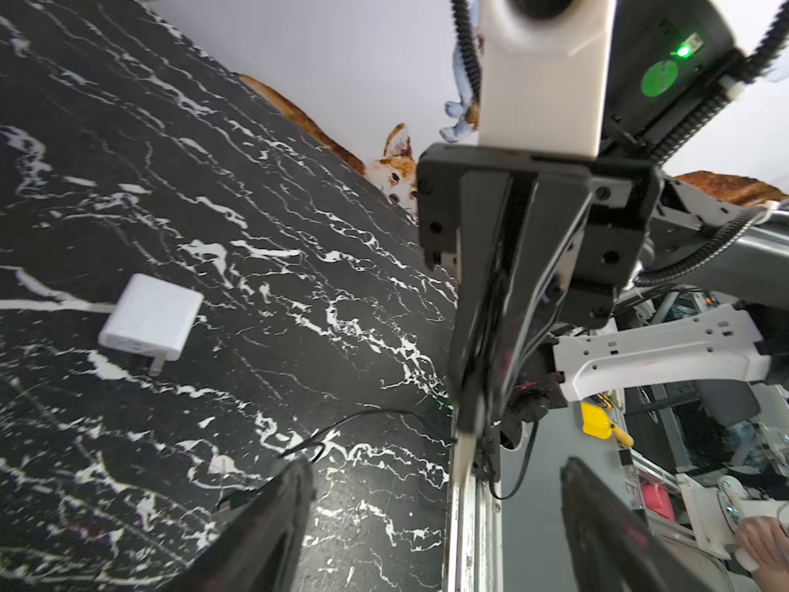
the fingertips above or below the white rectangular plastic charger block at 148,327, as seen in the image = below
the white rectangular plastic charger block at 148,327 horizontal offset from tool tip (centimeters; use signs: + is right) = -22.2
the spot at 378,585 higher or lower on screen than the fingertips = lower
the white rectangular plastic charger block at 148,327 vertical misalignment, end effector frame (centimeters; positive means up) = -5.1
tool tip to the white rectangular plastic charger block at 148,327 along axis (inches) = 5.9
